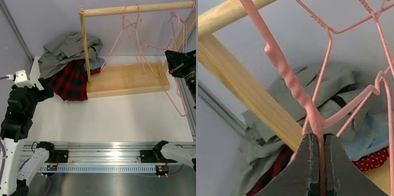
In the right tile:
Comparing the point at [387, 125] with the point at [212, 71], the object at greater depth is the point at [387, 125].
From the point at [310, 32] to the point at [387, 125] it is 11.6 inches.
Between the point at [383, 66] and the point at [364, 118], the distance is 6.2 inches.
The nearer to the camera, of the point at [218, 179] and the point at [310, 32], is the point at [310, 32].
